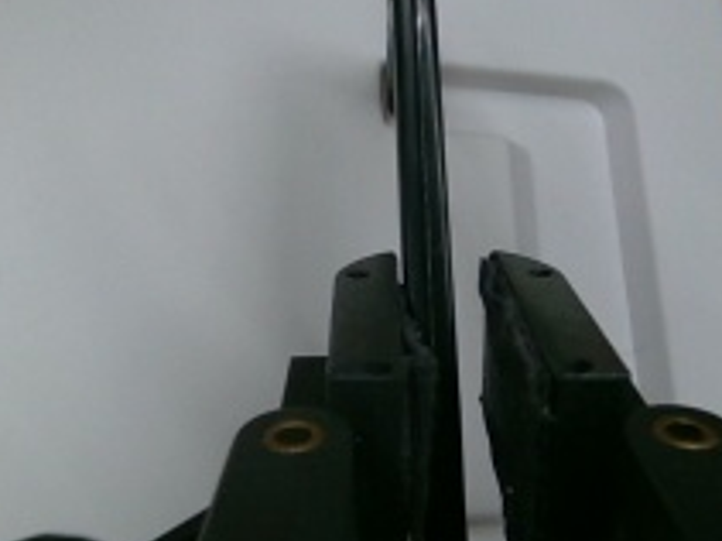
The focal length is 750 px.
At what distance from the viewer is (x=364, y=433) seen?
0.076 m

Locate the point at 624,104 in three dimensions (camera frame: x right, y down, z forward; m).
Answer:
(0.063, -0.040, 0.176)

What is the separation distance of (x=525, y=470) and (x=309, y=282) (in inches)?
2.95

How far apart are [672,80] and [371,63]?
0.076m

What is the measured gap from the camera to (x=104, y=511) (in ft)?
0.415

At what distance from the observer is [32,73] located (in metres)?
0.147

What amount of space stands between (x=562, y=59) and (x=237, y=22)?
7.6cm

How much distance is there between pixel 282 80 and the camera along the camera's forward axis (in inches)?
6.24

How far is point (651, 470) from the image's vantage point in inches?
2.60

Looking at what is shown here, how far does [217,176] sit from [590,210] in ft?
0.278

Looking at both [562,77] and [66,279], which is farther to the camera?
[562,77]

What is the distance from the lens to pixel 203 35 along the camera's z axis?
158 millimetres

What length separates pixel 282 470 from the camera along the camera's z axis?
0.221ft

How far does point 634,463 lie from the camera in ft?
0.225

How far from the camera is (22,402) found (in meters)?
0.129

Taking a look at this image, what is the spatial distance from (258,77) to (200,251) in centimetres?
4.1

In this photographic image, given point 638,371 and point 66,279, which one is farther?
point 638,371

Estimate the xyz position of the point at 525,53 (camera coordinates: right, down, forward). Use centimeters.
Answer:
(3.9, -5.1, 17.3)

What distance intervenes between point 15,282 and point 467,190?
9.3cm

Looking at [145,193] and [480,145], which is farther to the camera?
[480,145]

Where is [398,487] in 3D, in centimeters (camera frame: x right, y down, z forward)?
(0.4, 2.2, 7.6)
